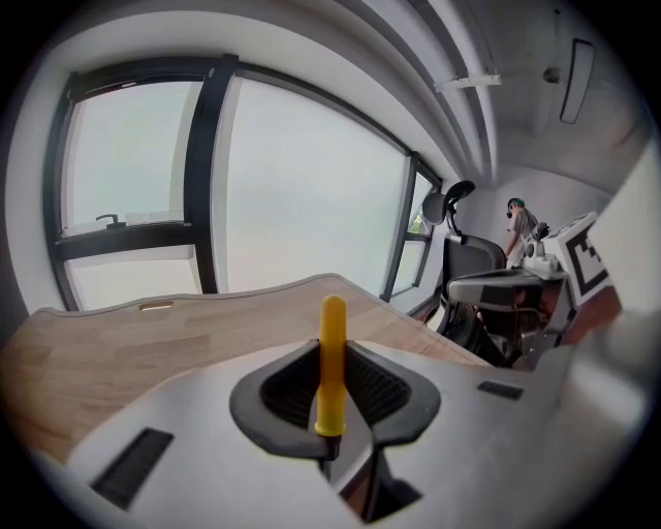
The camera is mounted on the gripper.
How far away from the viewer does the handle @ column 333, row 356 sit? 100 millimeters.
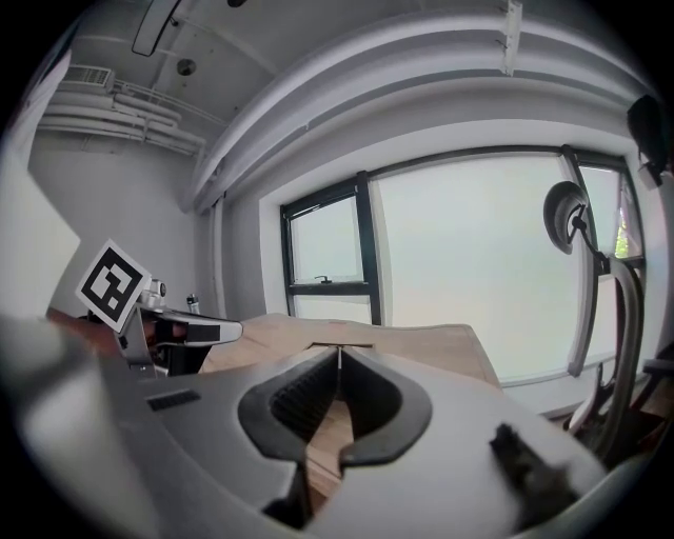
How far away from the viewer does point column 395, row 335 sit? 656 millimeters.
